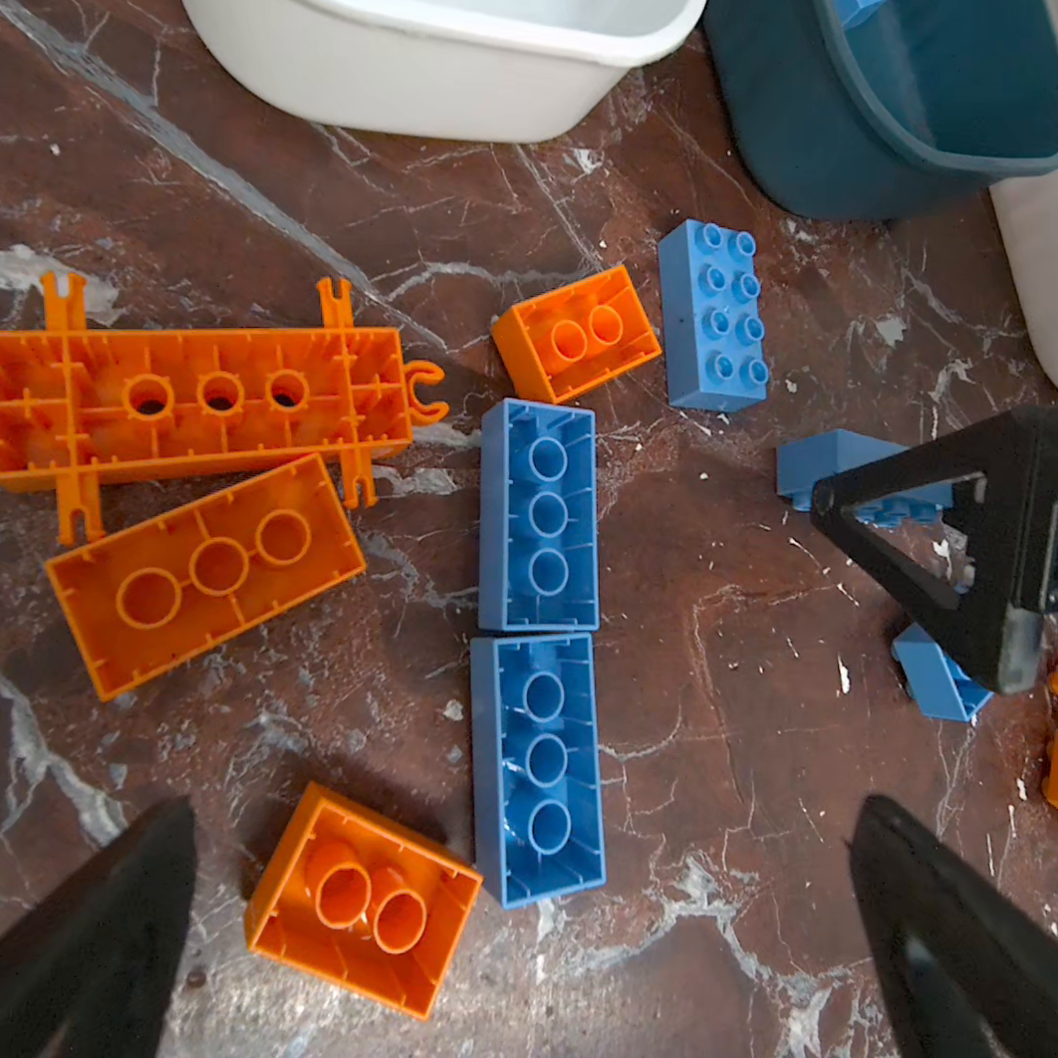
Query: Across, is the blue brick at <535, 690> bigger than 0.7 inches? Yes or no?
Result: yes
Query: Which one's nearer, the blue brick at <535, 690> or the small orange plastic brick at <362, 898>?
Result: the small orange plastic brick
